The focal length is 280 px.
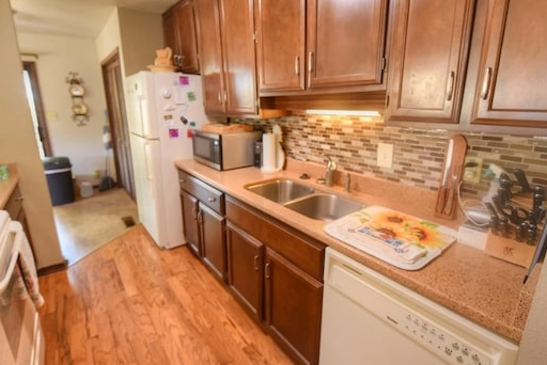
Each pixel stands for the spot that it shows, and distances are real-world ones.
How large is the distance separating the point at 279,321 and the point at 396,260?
874 millimetres

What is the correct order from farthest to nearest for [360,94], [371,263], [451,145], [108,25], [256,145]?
[108,25] → [256,145] → [360,94] → [451,145] → [371,263]

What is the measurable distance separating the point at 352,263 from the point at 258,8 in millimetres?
1532

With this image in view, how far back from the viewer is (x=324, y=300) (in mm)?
1238

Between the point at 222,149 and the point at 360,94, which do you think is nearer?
the point at 360,94

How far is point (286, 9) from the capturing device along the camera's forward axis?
4.78ft

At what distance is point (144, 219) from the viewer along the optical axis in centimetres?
295

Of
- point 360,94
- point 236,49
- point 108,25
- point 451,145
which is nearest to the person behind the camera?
point 451,145

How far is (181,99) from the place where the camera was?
2341mm

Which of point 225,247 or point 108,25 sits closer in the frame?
point 225,247

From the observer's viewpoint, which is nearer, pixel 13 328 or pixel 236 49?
pixel 13 328

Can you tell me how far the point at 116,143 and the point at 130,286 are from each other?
276cm

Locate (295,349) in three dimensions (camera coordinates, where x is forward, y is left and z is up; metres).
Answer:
(1.50, -0.11, -0.87)

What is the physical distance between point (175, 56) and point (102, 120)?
2.45 meters

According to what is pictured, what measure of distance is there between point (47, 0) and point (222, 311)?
3042 mm

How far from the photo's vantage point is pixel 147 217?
2.82 metres

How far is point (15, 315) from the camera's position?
1.15 metres

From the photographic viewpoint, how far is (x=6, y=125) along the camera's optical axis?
1931 mm

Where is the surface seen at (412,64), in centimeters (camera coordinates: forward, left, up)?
(104, -52, 44)

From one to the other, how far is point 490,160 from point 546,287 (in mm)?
756

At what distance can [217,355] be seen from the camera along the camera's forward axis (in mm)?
1609

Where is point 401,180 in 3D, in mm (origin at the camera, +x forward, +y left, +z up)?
(1472, -661, 13)

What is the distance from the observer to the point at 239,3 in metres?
1.76
